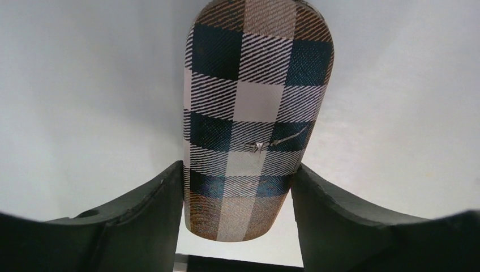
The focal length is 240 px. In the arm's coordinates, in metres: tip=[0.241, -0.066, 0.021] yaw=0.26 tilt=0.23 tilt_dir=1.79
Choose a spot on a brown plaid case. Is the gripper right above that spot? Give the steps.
Brown plaid case: at (249, 113)
Where the gripper would land: (238, 165)
Offset right in the picture: about 0.006 m
Offset up in the picture: about 0.052 m
Picture right, in the arm's axes = (cos(yaw), sin(yaw)) = (cos(0.26), sin(0.26)) = (0.966, 0.257)
Picture up, in the arm's axes = (-sin(yaw), cos(yaw)) = (-0.257, 0.966)
Move = offset right * picture right + offset up * picture up = 0.006 * (0.966, 0.257) + 0.052 * (-0.257, 0.966) = (-0.008, 0.052) m
Target = tip + move = (0.241, -0.066) + (-0.008, 0.052) = (0.233, -0.014) m
Distance to move = sqrt((-0.008)^2 + 0.052^2) = 0.053 m
Lined up (within 0.02 m)? 0.053 >= 0.02, so no
